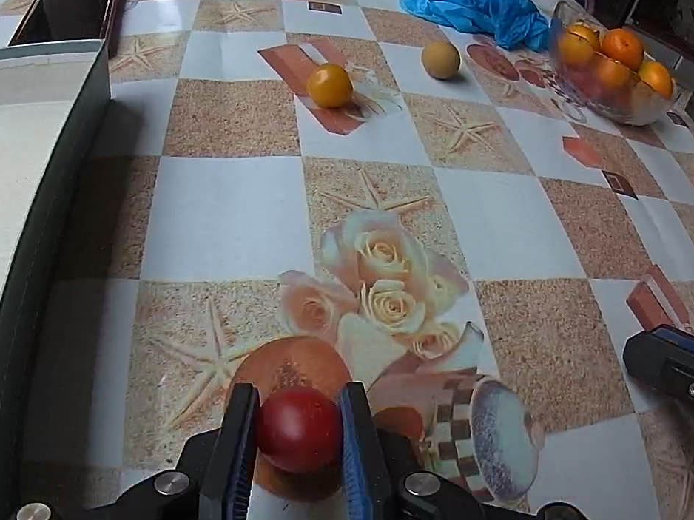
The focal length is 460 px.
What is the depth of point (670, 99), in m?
0.25
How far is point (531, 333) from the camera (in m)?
0.16
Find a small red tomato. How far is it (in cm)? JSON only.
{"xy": [300, 433], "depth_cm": 10.5}
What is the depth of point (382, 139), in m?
0.22
